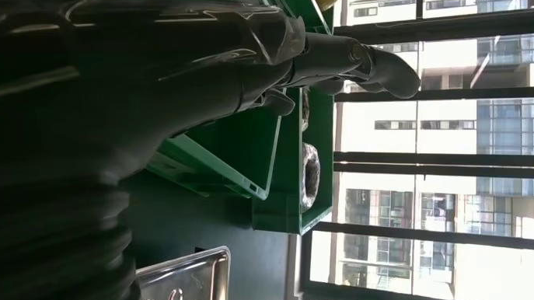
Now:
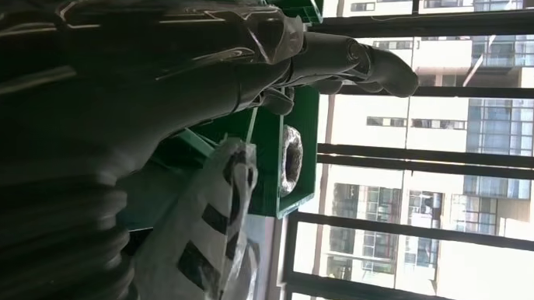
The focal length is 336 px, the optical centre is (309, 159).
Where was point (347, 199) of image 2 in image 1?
[359, 204]
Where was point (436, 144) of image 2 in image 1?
[446, 145]
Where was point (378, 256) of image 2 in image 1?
[393, 261]
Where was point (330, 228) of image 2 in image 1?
[344, 235]
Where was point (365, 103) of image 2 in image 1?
[373, 109]
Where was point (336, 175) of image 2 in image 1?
[347, 181]
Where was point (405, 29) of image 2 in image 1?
[409, 34]
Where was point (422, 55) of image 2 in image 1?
[427, 57]
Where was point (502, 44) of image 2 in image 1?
[508, 41]
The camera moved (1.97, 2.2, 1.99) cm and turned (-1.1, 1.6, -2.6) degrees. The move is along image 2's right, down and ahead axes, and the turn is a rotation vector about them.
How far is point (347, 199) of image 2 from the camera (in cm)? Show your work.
Same point in image 1: (359, 204)
Lens distortion: small
Without the rotation = (359, 204) rotated by (1.1, -1.6, 2.6) degrees = (347, 199)
Shift in x = 347 − 347 = 0 px, too small to triangulate
Depth ≈ 327.2 cm
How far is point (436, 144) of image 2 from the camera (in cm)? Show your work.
Same point in image 1: (446, 145)
Lens distortion: small
Without the rotation = (446, 145) rotated by (1.1, -1.6, 2.6) degrees = (436, 145)
Shift in y = 145 − 144 = 1 px, too small to triangulate
Depth ≈ 298.3 cm
